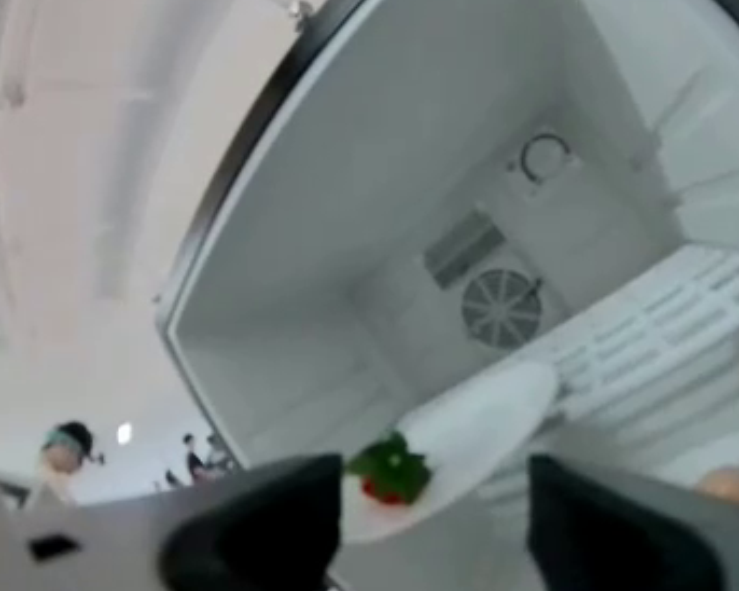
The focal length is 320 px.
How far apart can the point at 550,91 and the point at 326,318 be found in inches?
12.88

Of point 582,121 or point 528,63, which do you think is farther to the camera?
point 582,121

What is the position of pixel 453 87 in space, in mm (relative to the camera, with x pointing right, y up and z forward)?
(48, 129, 176)

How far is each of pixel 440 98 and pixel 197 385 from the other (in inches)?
11.20

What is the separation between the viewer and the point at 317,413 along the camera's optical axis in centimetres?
31.2

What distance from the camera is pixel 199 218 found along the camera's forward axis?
0.203 meters

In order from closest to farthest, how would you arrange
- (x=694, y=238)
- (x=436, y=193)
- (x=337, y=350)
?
(x=694, y=238), (x=436, y=193), (x=337, y=350)

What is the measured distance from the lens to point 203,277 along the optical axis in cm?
22.6

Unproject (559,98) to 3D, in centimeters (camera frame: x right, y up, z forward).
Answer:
(15.5, 17.2, 22.2)

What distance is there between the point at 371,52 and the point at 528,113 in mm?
178

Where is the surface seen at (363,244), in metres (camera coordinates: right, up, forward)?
(-0.007, 0.051, 0.327)

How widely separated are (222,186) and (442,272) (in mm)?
226

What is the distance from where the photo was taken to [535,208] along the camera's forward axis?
0.268 meters

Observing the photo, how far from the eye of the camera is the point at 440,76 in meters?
0.163

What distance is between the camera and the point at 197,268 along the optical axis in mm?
219

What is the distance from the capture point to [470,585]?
270 mm

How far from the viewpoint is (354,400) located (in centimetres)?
34.8

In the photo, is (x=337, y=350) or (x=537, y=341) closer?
(x=537, y=341)

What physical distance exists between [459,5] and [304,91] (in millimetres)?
84

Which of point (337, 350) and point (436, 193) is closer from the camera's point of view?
point (436, 193)

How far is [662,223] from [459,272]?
0.195 m

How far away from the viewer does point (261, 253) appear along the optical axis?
24.2 cm

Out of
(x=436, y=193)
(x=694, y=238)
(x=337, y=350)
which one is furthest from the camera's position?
(x=337, y=350)
